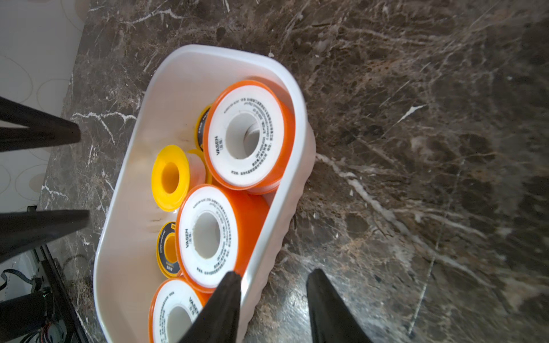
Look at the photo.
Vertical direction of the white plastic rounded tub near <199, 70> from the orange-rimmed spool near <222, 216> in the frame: up
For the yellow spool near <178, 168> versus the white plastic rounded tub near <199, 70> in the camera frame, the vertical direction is down.
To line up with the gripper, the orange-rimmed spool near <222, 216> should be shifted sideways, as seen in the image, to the right.
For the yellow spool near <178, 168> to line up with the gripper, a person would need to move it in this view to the right.
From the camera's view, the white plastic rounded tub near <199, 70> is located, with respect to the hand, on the left.
